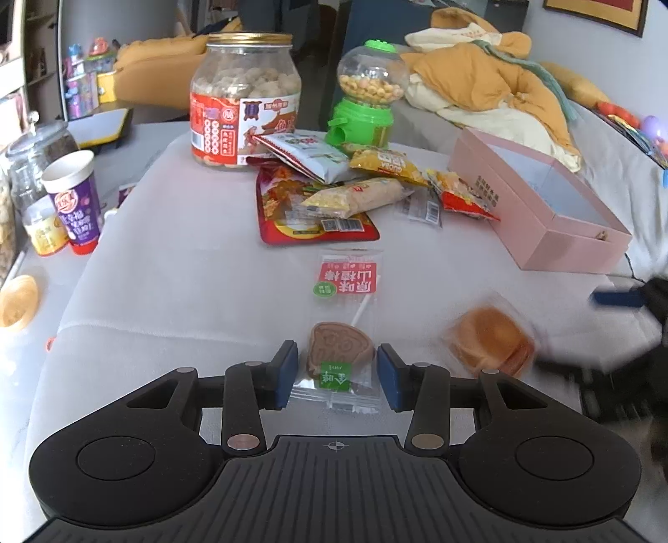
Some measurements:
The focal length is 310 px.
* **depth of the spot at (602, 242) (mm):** 245
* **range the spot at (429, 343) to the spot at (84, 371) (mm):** 204
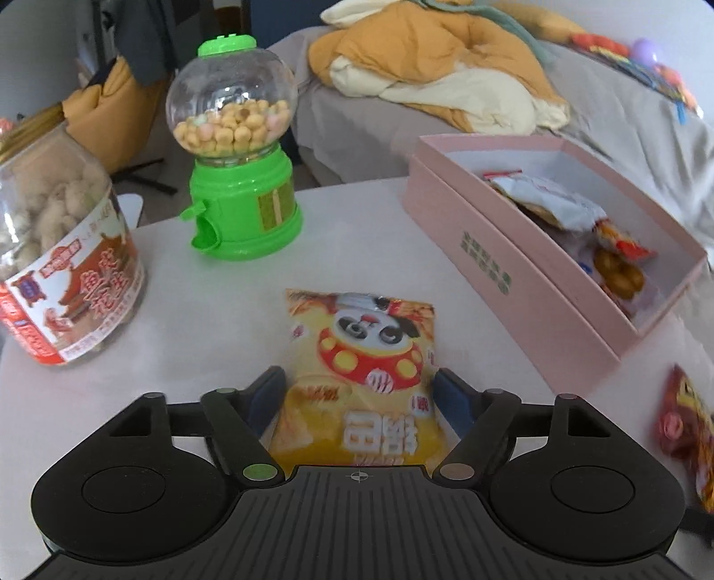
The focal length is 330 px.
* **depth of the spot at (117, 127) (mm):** 856
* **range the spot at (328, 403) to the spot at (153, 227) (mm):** 228
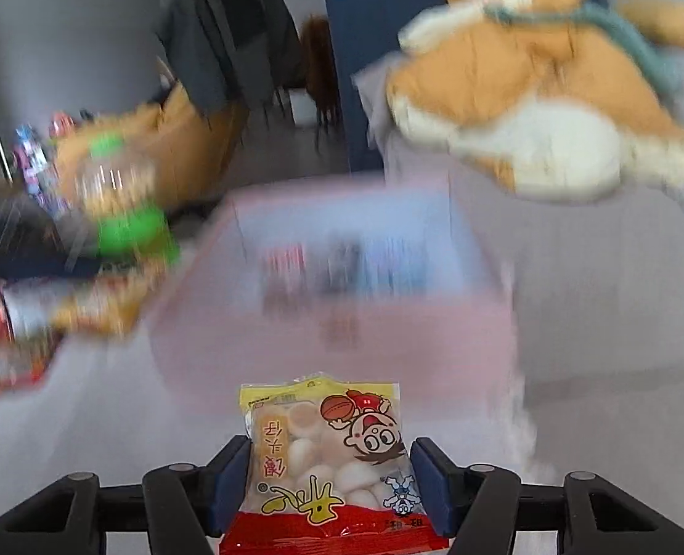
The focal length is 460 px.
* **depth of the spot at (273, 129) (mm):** 3650
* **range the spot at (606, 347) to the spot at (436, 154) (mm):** 652
